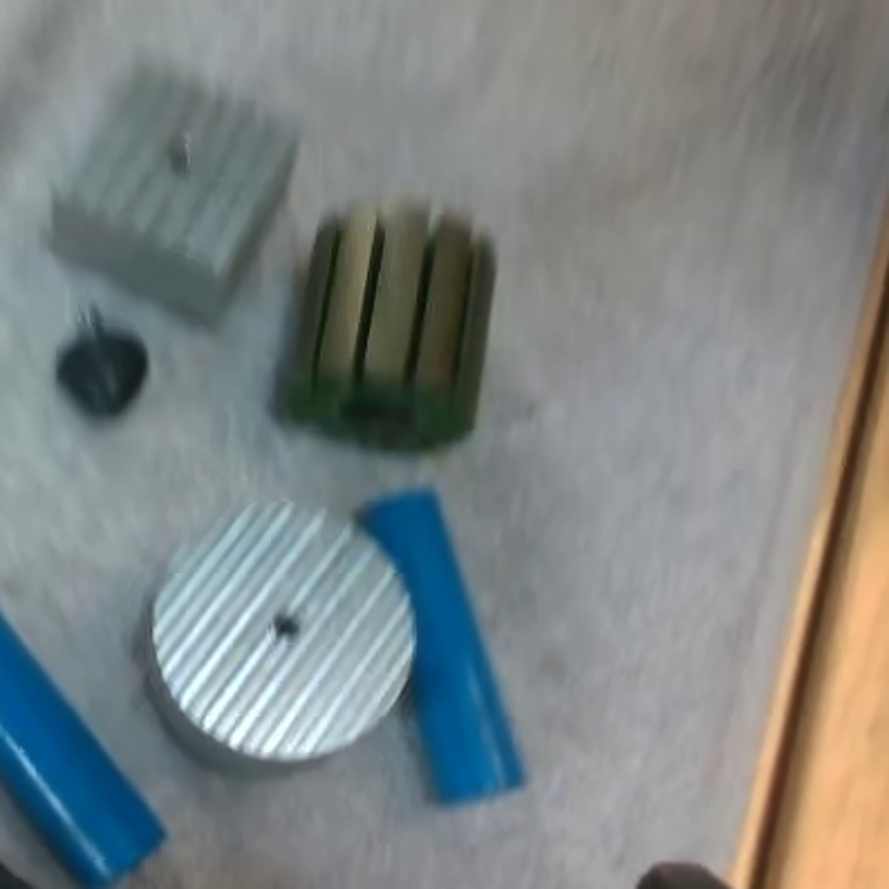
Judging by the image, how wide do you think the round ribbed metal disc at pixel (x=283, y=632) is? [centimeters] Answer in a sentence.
Edge to edge, the round ribbed metal disc at pixel (x=283, y=632) spans 4.7 centimeters.

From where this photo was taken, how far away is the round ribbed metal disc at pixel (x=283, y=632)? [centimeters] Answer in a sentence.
Looking through the camera, the round ribbed metal disc at pixel (x=283, y=632) is about 24.4 centimeters away.

